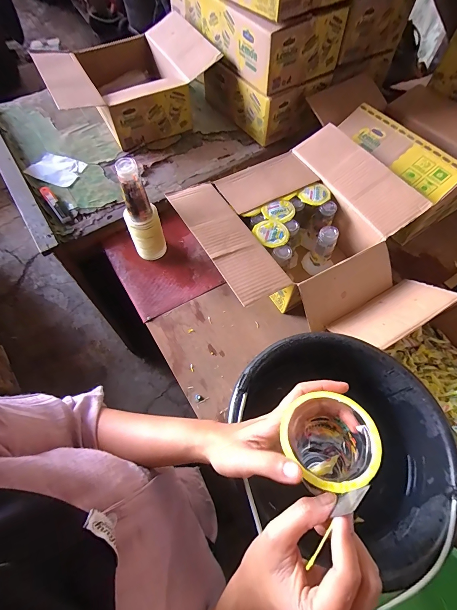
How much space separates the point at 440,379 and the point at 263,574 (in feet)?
1.779

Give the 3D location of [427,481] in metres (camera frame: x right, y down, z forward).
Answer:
(0.250, 0.222, 0.367)

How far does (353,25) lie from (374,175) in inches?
17.51

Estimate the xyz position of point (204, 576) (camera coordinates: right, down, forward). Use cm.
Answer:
(-2.4, 26.5, 28.2)

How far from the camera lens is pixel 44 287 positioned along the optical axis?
1.456 metres

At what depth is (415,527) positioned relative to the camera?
346 mm

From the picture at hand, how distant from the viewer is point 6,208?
1.698m

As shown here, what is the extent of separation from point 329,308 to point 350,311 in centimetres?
5.3

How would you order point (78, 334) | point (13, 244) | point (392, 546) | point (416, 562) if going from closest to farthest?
point (416, 562) → point (392, 546) → point (78, 334) → point (13, 244)

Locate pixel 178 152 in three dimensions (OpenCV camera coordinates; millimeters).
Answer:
(-153, -461, 884)

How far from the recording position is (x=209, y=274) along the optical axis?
72.5 centimetres

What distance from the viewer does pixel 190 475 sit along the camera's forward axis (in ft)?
1.406

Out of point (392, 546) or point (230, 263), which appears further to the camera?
point (230, 263)

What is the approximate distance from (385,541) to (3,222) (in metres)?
2.119

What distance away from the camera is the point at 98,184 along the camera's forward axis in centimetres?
81.3

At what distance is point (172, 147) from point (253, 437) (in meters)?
0.896

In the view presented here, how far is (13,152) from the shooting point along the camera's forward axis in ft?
2.819

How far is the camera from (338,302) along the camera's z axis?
1.961ft

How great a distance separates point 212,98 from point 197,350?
78.9cm

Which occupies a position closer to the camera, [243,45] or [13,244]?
[243,45]

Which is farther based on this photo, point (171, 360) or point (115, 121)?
point (115, 121)

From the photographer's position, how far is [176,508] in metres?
0.303

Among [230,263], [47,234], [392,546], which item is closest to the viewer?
[392,546]
